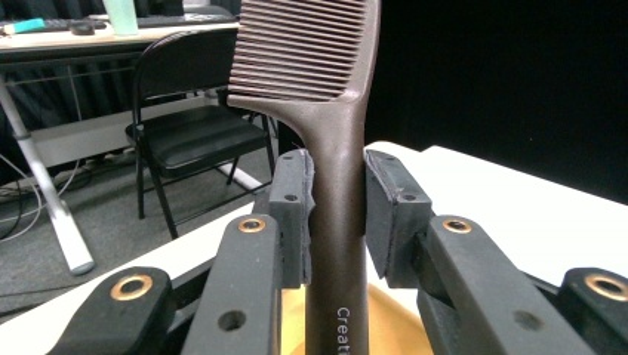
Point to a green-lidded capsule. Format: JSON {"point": null}
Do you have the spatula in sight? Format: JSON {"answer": false}
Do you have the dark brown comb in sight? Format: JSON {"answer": true}
